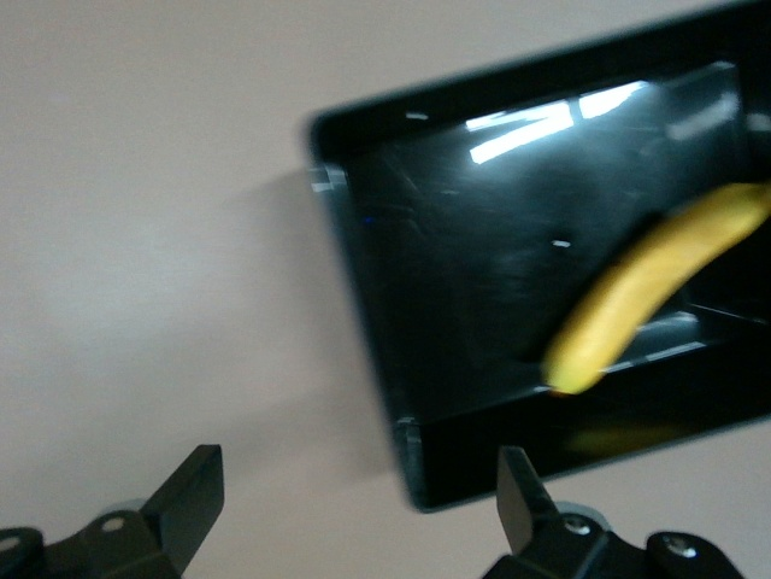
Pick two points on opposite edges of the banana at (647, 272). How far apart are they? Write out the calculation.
Actual size ≈ 4.2 cm
Endpoints: (628, 252), (669, 296)
Apparent size = sqrt((669 - 628)^2 + (296 - 252)^2) = 60 px
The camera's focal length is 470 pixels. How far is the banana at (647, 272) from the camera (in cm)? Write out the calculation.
Distance = focal length * actual size / apparent size = 470 * 4.2 / 60 = 32.9 cm
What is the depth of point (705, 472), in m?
0.398
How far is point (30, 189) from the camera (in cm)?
33.9
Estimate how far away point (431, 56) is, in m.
0.334
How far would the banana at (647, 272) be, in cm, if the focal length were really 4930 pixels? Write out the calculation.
Distance = focal length * actual size / apparent size = 4930 * 4.2 / 60 = 345.1 cm
